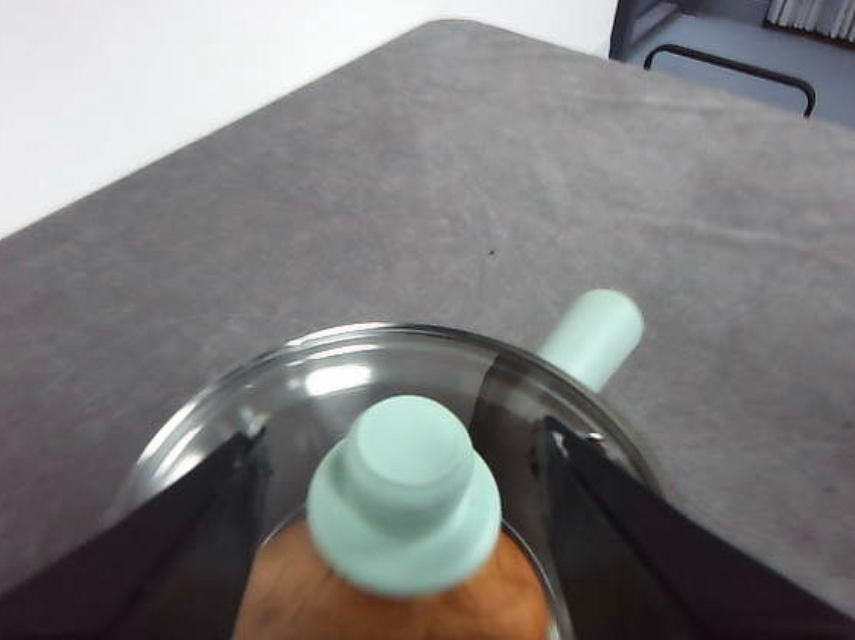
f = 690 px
### Is the lid at (359, 388) on the gripper's right or left side?
left

### If the gripper moves 5.6 centimeters in the direction it points, is it still short of the lid at (359, 388), or not? Answer yes or no.
yes

